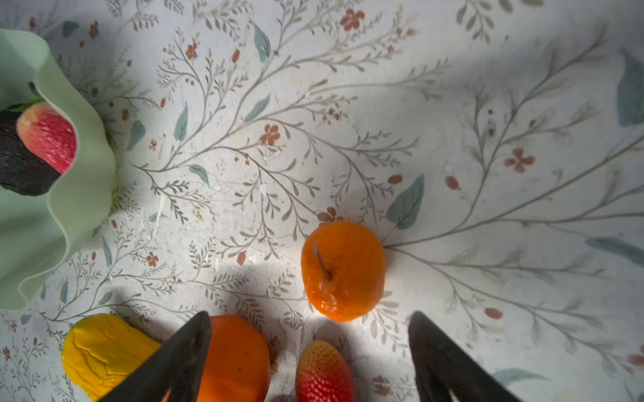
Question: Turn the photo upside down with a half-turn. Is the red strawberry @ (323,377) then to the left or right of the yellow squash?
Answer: Left.

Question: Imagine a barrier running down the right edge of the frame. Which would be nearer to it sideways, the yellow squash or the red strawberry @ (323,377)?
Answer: The red strawberry.

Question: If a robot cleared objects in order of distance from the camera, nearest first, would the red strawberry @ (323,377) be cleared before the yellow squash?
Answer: Yes.

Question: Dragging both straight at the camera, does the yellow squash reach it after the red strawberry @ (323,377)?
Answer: Yes.

